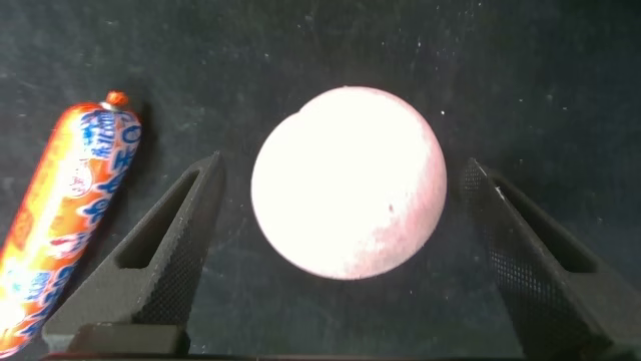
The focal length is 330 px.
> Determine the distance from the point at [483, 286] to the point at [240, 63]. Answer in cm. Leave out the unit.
14.9
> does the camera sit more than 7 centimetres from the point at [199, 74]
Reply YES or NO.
YES
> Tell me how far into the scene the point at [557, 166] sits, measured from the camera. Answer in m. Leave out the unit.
0.132
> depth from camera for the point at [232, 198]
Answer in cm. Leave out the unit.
15.3
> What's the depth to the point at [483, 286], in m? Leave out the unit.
0.154
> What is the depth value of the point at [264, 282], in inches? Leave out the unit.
6.6
